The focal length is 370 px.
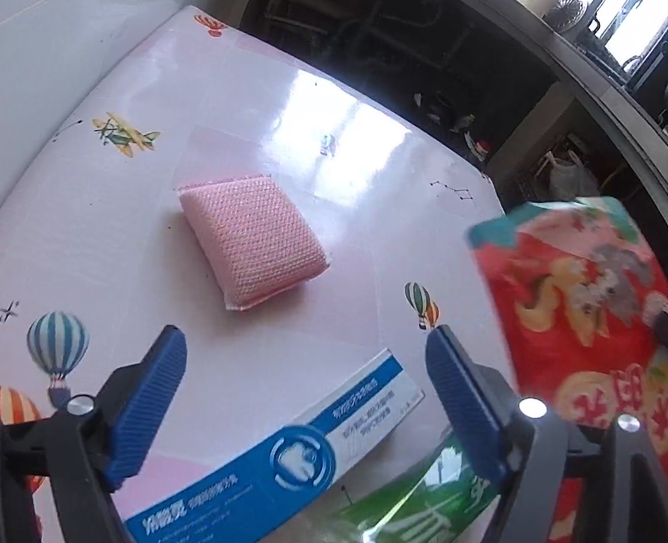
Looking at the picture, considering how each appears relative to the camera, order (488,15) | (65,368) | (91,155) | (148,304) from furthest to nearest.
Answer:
(488,15) > (91,155) > (148,304) > (65,368)

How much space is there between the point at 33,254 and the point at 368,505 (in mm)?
282

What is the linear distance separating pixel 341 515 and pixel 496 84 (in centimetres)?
159.4

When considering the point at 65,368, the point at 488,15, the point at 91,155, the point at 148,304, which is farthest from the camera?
the point at 488,15

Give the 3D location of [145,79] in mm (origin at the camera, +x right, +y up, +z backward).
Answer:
(-207, 210, -332)

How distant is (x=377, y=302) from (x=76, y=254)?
0.789 feet

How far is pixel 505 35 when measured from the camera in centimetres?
106.5

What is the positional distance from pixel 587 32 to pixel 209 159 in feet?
5.216

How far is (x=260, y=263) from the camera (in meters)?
0.252

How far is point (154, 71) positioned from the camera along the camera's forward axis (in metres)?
0.346

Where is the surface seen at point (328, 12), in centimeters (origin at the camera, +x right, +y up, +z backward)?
(-0.3, 103.9, -124.0)

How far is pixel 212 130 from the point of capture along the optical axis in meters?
0.336

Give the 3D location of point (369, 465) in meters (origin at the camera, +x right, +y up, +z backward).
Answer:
(0.027, -0.136, -0.235)

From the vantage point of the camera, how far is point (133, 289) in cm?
22.2

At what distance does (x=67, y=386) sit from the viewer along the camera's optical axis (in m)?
0.169

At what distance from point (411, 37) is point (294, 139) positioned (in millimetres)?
1156

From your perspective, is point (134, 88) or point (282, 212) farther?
point (134, 88)

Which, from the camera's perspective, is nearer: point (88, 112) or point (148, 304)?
point (148, 304)

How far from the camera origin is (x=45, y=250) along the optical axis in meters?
0.199

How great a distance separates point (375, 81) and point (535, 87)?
65.4 centimetres

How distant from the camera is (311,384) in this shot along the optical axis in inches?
9.81

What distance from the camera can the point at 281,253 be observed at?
264mm

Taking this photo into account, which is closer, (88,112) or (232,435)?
(232,435)
